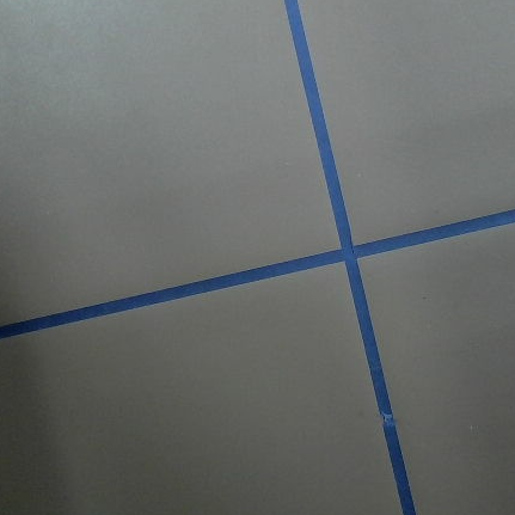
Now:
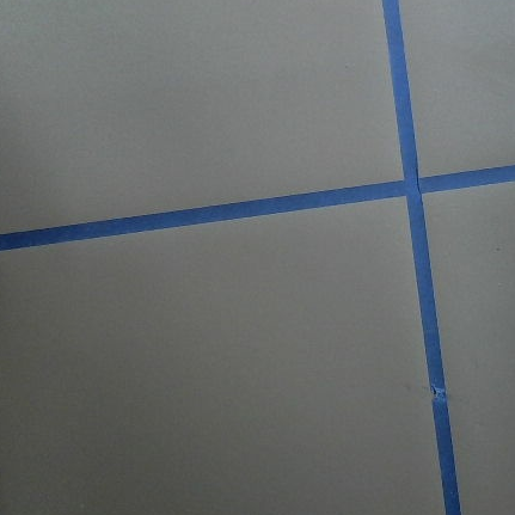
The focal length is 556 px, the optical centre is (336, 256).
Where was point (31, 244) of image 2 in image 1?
[66, 322]
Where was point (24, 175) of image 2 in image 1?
[56, 270]
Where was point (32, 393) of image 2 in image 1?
[76, 434]
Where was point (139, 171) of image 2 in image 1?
[138, 260]
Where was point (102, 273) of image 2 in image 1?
[118, 340]
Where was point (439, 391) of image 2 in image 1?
[387, 417]
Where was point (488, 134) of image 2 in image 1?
[406, 205]
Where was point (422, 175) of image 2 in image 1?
[355, 243]
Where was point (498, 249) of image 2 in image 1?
[425, 297]
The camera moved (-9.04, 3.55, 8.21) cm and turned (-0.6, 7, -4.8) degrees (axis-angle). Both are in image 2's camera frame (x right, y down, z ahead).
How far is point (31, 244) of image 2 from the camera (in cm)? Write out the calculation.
In image 1: (66, 322)
Lens distortion: small
With the camera's turn undone = (66, 322) rotated by (0.6, -7, 4.8) degrees = (-28, 293)
Shift in x = -28 - 31 = -59 px
Pixels from centre = -28 - 336 = -364 px
Depth = (focal length * move right - pixels from centre * move ahead) / shift = (556 * (-9.04) - (-364) * 8.21) / (-59) = (-5026.24 - (-2988.44)) / (-59) = -2037.8 / (-59) = 34.5 cm
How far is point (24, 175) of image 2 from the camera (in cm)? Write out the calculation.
In image 1: (56, 270)
Lens distortion: small
With the camera's turn undone = (56, 270) rotated by (0.6, -7, 4.8) degrees = (-35, 237)
Shift in y = 237 - 175 = 62 px
Pixels from centre = 237 - 256 = -19 px
Depth = (focal length * move down - pixels from centre * move ahead) / shift = (556 * 3.55 - (-19) * 8.21) / 62 = (1973.8 - (-155.99)) / 62 = 2129.79 / 62 = 34.4 cm
